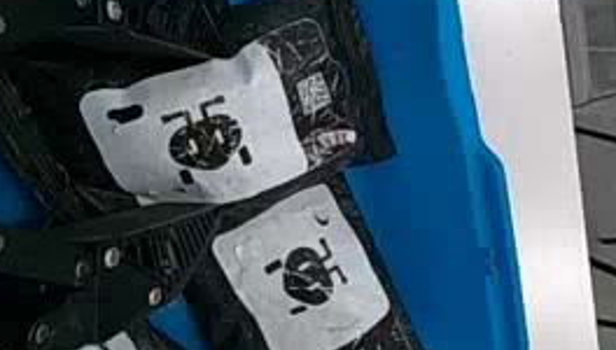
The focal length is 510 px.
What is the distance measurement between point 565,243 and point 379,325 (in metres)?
0.242

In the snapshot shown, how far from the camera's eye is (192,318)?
21.8cm

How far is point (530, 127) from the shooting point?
13.66 inches

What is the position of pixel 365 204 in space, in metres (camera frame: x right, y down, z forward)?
(0.031, 0.015, 0.270)

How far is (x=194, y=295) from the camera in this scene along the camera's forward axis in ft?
0.695

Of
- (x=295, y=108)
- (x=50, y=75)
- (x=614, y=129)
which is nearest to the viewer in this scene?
(x=50, y=75)

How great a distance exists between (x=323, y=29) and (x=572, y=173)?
0.280m

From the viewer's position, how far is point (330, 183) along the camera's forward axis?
22.3 centimetres

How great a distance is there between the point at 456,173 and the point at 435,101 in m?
0.034

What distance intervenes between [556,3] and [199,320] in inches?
12.54

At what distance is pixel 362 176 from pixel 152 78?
123 mm

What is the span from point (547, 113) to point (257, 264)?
0.853 ft

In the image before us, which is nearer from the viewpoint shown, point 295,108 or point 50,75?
point 50,75

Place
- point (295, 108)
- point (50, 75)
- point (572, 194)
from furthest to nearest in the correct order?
point (572, 194) → point (295, 108) → point (50, 75)

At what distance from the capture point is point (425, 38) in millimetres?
203

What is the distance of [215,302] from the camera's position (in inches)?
8.22

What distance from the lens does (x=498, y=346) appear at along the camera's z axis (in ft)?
0.789

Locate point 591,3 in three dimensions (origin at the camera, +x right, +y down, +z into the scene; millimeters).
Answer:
(1025, -621, 1657)

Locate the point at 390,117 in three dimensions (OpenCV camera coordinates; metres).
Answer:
(0.039, -0.027, 0.234)

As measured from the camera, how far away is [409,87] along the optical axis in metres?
0.219

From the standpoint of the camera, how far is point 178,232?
15.0 cm

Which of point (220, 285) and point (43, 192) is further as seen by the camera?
point (220, 285)

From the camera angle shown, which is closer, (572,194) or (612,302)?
(572,194)
